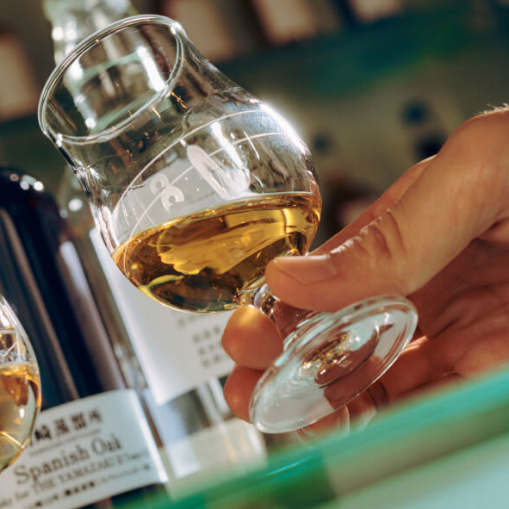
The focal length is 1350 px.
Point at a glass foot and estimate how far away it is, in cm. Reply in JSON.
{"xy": [332, 362], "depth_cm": 44.1}
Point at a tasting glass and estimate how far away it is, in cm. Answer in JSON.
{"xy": [208, 204], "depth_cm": 44.1}
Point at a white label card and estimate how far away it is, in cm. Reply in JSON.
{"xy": [77, 461], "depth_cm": 50.5}
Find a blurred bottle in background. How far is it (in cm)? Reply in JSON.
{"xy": [128, 315], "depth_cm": 56.9}
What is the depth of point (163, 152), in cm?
44.5
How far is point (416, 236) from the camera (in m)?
0.438
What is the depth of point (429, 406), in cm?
30.9
